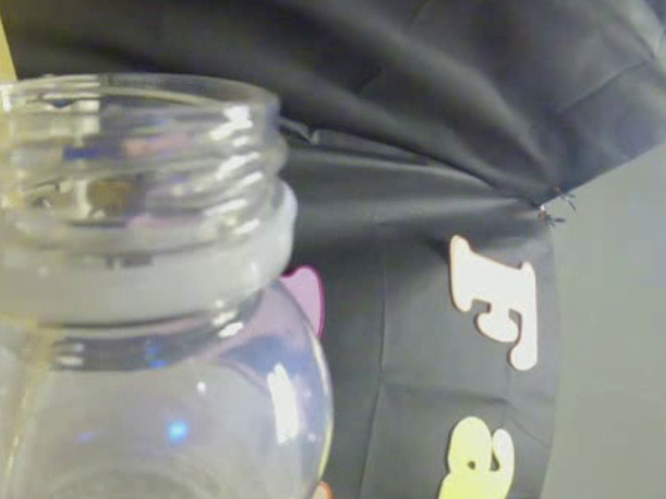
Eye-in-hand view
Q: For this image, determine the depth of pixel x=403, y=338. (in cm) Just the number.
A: 100.3
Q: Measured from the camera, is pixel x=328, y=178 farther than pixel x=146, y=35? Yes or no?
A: yes
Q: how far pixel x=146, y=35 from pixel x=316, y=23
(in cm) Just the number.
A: 30.6
